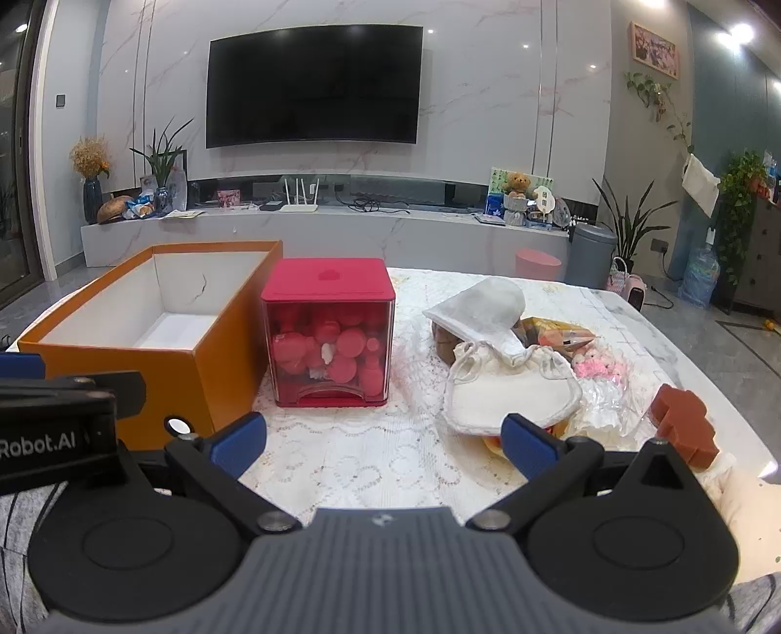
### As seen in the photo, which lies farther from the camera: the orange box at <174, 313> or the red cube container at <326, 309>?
Farther: the orange box

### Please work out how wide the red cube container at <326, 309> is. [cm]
I'd estimate 11.4 cm.

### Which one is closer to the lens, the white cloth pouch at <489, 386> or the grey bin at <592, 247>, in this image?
The white cloth pouch.

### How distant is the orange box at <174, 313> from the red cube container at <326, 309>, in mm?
roughly 324 mm

